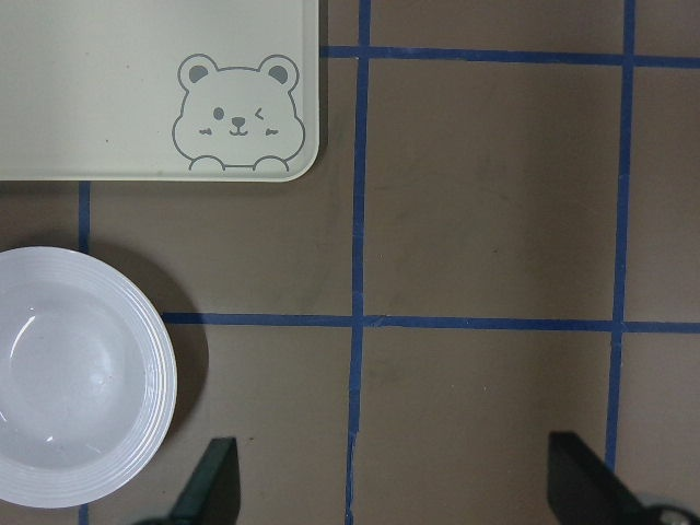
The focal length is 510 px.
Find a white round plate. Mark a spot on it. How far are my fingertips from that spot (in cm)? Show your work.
Where the fingertips would meet: pixel (390, 449), depth ≈ 16.0 cm
White round plate: pixel (78, 376), depth ≈ 44.3 cm
Forward = object depth - fingertip depth = 44.3 - 16.0 = 28.3 cm
Right of the fingertips ≈ -25.5 cm
Down from the fingertips ≈ 4.3 cm
Total distance = sqrt(forward^2 + right^2 + down^2) = sqrt(28.3^2 + (-25.5)^2 + 4.3^2) = 38.3 cm
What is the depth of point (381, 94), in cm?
44.4
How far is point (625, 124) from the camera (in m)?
0.449
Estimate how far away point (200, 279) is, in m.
0.449
